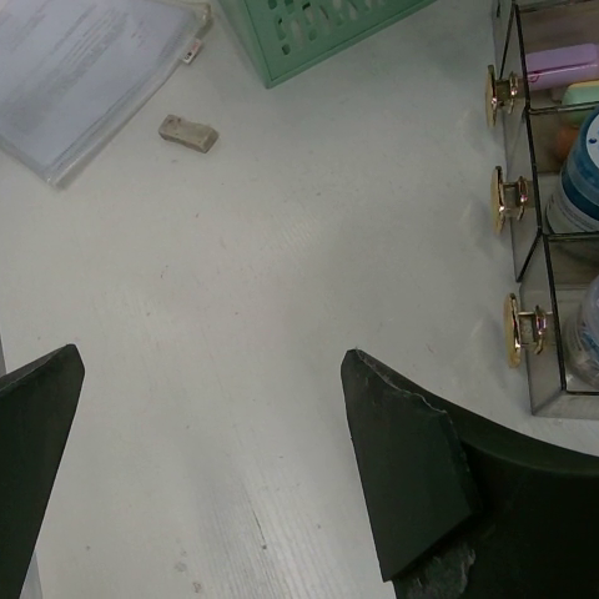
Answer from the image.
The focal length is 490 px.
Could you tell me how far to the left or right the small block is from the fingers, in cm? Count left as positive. +3.3
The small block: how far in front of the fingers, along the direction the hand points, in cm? 30.5
